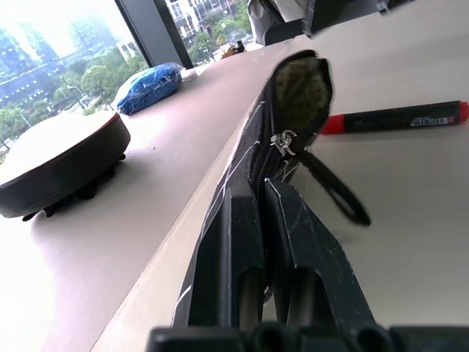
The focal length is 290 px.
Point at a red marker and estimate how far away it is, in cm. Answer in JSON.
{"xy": [453, 113], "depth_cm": 21.9}
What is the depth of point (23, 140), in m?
0.39
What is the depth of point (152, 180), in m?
0.35
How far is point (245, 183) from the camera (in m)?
0.09
